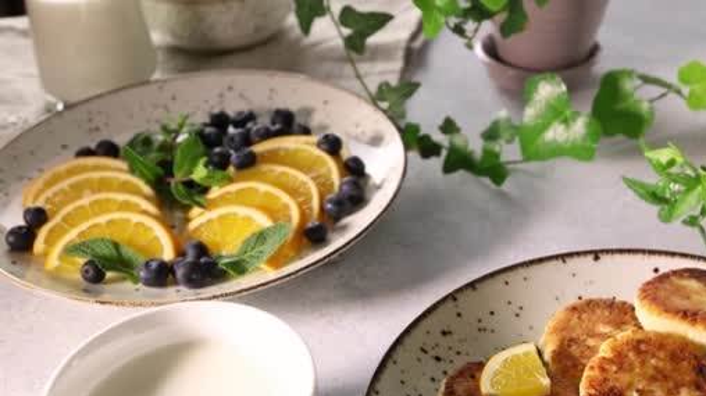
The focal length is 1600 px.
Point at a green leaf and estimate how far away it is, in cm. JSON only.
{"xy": [555, 122], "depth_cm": 99.7}
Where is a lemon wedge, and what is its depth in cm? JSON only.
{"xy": [514, 375], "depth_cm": 76.5}
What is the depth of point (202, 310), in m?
0.781
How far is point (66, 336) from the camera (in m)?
0.888
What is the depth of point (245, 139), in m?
1.022
